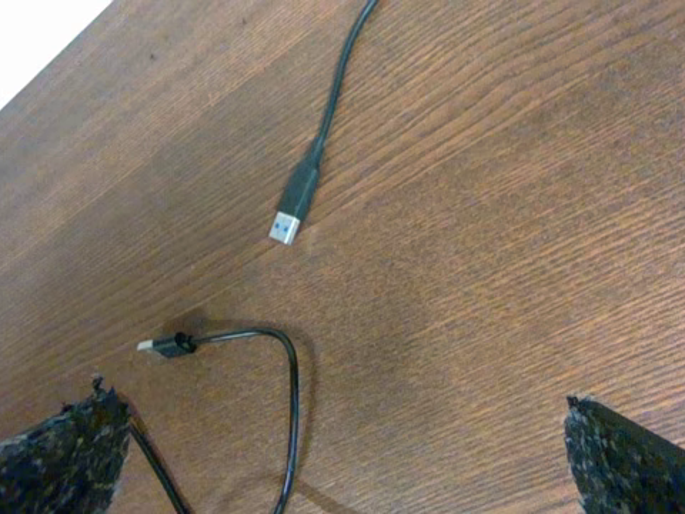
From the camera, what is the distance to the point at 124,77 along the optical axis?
0.32 metres

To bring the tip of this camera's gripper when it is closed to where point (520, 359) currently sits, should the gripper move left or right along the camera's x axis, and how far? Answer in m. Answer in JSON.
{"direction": "right", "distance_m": 0.062}

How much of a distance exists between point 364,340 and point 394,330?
0.01 meters

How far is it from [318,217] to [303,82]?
0.249 ft

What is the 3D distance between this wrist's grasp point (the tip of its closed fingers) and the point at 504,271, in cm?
10.2

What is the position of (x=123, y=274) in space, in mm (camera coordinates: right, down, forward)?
(-130, 11, 278)

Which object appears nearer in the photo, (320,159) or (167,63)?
(320,159)

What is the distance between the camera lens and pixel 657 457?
0.233 feet

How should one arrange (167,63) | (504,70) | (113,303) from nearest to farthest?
(504,70) < (113,303) < (167,63)

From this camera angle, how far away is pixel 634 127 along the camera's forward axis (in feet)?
0.53

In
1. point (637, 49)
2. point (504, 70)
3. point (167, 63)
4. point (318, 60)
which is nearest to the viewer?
point (637, 49)

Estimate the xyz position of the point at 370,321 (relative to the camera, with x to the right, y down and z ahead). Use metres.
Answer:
(0.012, 0.027, 0.195)

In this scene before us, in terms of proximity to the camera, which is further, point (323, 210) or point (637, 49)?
point (323, 210)

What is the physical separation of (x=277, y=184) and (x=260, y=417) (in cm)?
11.2

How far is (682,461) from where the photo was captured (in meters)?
0.07

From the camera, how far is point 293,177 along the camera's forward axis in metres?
0.22

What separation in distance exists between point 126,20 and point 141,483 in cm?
30.4

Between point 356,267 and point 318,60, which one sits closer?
point 356,267

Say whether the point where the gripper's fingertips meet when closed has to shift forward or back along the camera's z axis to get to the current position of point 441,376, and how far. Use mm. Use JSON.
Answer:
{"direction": "forward", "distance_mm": 81}

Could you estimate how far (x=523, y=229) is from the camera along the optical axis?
17.3 centimetres

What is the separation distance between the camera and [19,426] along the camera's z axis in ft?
0.98

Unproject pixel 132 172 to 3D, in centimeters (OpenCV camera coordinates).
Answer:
(-13.2, -5.3, 29.5)

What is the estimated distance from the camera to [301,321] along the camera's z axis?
212mm

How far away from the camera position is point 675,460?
6.8 cm

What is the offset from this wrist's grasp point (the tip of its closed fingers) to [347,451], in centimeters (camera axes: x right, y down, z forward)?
(0.0, 4.6, 9.4)

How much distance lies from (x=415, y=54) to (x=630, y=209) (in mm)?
114

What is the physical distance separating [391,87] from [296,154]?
0.06 meters
